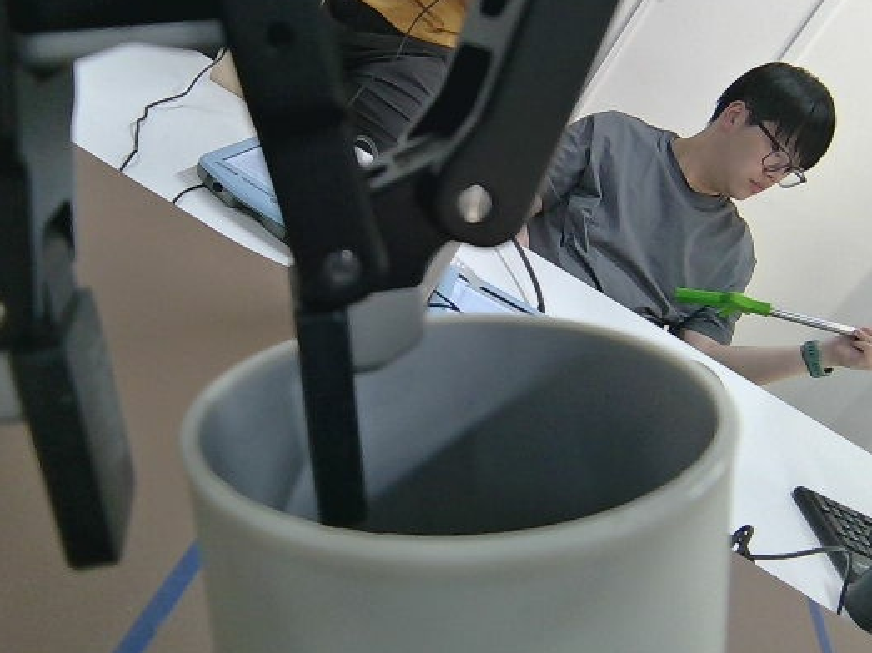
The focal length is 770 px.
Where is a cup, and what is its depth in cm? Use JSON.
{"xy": [551, 457], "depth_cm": 15.5}
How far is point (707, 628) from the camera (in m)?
0.11
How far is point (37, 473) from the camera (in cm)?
35.8
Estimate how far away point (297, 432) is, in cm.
14.5
